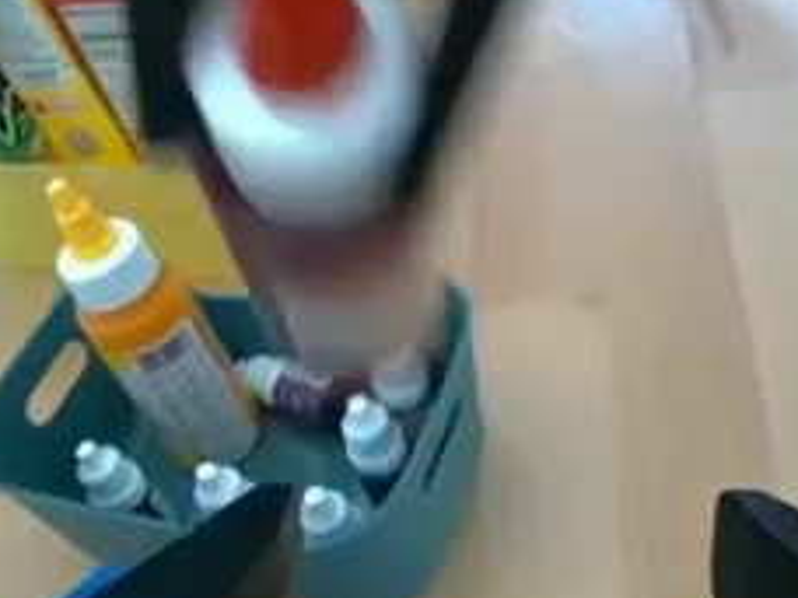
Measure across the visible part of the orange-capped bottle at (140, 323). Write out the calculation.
Actual size ≈ 3.7 cm
Opposite edges: (91, 351), (195, 294)
Size in pixels = sqrt((195 - 91)^2 + (351 - 294)^2) = 119 px
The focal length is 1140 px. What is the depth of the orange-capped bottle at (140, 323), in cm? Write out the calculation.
Depth = focal length * actual size / size in pixels = 1140 * 3.7 / 119 = 35.4 cm
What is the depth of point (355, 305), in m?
0.162
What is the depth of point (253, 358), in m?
0.408
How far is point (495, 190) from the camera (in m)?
0.462
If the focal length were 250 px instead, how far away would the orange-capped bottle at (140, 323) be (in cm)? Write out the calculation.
Depth = focal length * actual size / size in pixels = 250 * 3.7 / 119 = 7.8 cm
